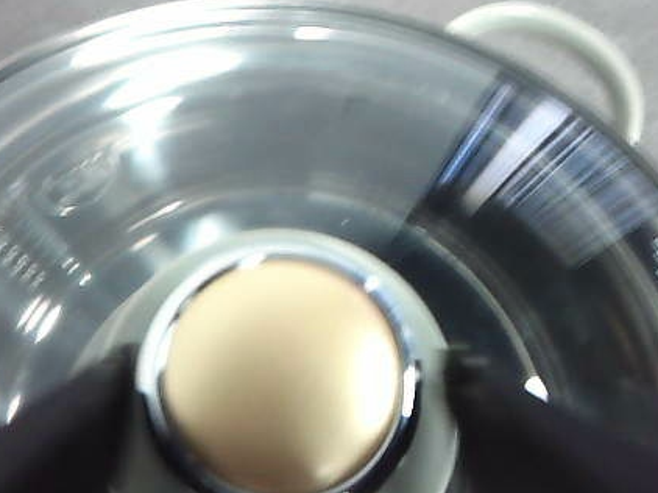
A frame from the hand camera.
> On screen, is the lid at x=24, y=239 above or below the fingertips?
above
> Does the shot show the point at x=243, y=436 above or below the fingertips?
below
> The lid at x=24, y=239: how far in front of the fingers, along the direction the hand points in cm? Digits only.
7.8
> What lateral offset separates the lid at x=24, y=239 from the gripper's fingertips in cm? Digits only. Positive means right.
-7.8
